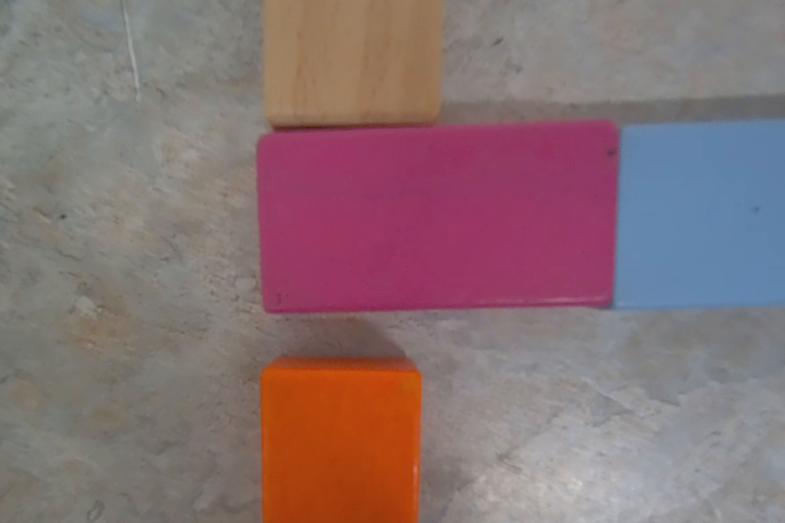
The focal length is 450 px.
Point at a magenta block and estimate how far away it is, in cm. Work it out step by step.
Pixel: (444, 215)
Edges: (259, 220), (615, 213)
Apparent size = √((615 − 259)² + (220 − 213)²) = 356 px
Physical size ≈ 6.4 cm
Depth = focal length × physical size / apparent size = 450 × 6.4 / 356 = 8.1 cm
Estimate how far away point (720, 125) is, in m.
0.077
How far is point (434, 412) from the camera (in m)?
0.088
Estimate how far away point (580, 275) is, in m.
0.081
